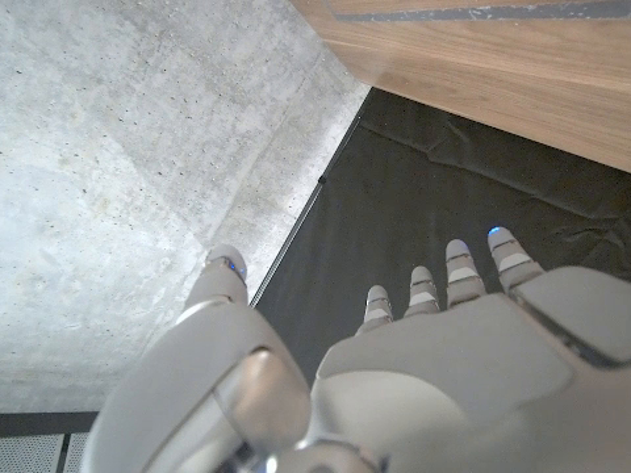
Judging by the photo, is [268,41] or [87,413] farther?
[87,413]

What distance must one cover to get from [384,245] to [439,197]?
155 millimetres

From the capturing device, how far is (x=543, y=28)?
0.286 meters

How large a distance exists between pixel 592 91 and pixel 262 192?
0.808 m

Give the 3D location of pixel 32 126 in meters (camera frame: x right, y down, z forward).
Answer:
(-0.603, -0.215, 0.730)

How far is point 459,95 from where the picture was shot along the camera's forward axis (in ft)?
1.692

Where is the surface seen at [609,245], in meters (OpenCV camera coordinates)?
(0.386, 0.010, 0.334)

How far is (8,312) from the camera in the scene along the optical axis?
0.891 meters

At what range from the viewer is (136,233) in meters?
0.891

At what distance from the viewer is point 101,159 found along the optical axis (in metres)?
0.794

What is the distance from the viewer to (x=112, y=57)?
723mm

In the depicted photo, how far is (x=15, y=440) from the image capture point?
1044 millimetres

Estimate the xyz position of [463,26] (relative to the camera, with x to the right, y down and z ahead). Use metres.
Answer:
(0.197, -0.255, 0.374)

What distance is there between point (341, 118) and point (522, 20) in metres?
0.655

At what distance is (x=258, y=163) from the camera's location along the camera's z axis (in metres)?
0.914

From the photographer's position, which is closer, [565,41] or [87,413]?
[565,41]

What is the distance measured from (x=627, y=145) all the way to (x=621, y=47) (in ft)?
0.432

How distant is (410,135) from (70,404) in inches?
54.22

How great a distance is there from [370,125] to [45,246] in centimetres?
90.2

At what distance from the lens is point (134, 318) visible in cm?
101.1

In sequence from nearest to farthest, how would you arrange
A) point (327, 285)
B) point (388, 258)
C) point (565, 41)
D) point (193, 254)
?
1. point (565, 41)
2. point (388, 258)
3. point (327, 285)
4. point (193, 254)

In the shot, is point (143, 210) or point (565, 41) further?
point (143, 210)

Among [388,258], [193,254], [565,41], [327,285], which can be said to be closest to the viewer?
[565,41]
